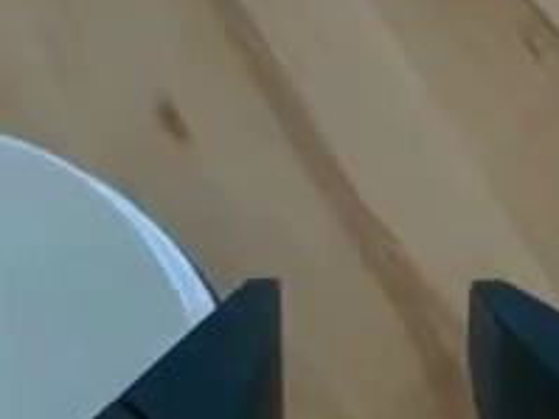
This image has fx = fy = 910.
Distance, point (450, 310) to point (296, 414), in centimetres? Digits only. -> 6.9
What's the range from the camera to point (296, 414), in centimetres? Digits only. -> 34.3
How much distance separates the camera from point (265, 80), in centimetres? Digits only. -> 36.7
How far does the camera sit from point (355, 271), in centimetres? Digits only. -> 35.0
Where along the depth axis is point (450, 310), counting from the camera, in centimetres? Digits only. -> 34.3
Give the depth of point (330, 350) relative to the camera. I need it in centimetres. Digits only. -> 34.6
